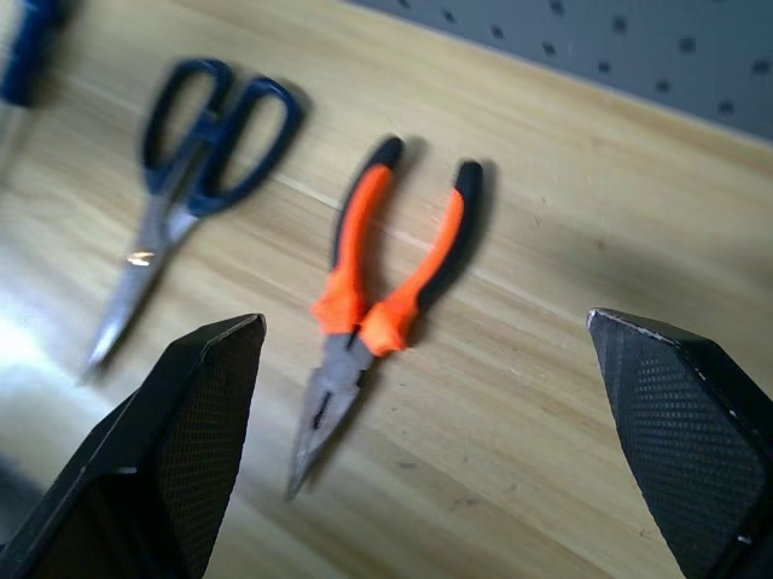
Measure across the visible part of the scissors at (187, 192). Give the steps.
Physical size ≈ 15.8 cm
Edges: (100, 367), (236, 96)
Apparent size = √((236 - 100)² + (367 - 96)²) = 303 px
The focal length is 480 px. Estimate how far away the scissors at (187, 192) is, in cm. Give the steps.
Depth = focal length × physical size / apparent size = 480 × 15.8 / 303 = 25.0 cm
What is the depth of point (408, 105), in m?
0.232
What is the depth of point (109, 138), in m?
0.268
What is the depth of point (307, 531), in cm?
20.8
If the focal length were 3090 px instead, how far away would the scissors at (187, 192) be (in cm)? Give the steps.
Depth = focal length × physical size / apparent size = 3090 × 15.8 / 303 = 161.1 cm
